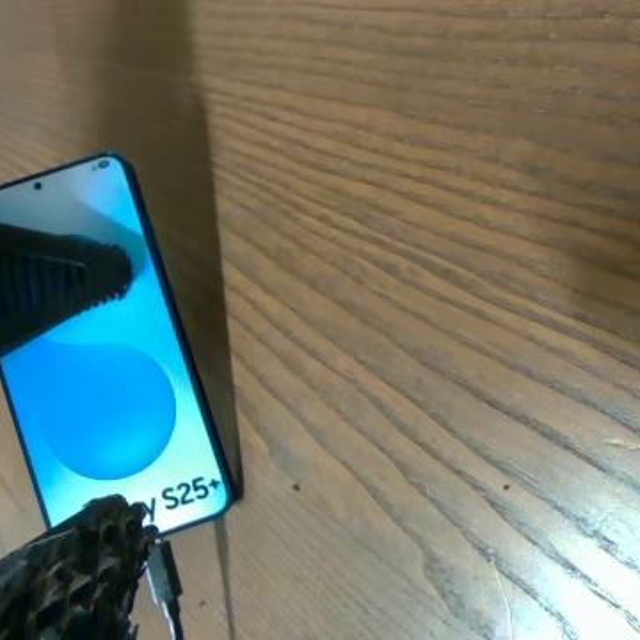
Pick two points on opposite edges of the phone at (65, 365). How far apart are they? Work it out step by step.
Actual span ≈ 7.8 cm
Edge pixels: (3, 385), (181, 328)
Apparent span = √((181 − 3)² + (385 − 328)²) = 187 px
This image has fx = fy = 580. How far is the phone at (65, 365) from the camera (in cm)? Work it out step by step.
Distance from the camera = focal length × actual span ÷ apparent span = 580 × 7.8 ÷ 187 = 24.2 cm
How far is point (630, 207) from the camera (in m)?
0.136
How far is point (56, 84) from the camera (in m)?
0.399
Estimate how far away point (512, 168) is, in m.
0.158
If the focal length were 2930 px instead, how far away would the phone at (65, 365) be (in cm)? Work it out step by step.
Distance from the camera = focal length × actual span ÷ apparent span = 2930 × 7.8 ÷ 187 = 122.2 cm
